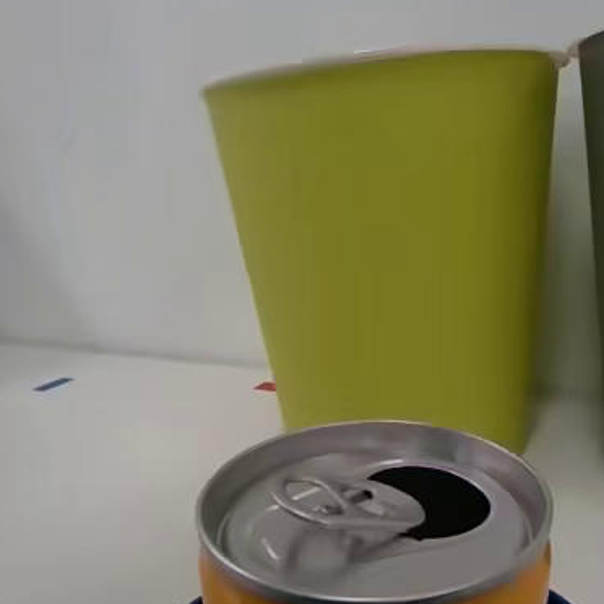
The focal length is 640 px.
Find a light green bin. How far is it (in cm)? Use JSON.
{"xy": [383, 236], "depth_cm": 30.7}
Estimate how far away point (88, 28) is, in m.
0.557
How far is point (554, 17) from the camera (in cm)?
40.5
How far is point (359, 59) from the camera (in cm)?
27.0
